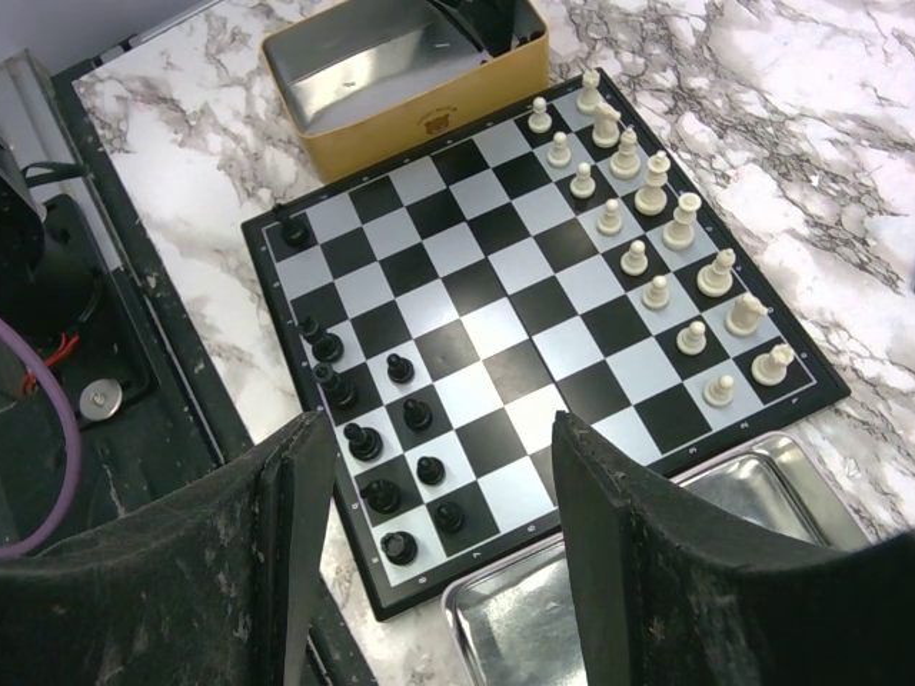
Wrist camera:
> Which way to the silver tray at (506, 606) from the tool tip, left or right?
right
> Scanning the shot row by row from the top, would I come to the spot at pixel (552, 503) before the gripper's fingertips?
no
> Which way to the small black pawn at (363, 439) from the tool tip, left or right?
left
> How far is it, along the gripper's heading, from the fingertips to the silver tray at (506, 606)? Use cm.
2.3 centimeters
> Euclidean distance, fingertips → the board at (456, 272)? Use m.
0.254 meters
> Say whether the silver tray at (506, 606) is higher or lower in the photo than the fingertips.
lower
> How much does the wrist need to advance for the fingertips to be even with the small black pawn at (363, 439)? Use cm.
9.7 centimeters
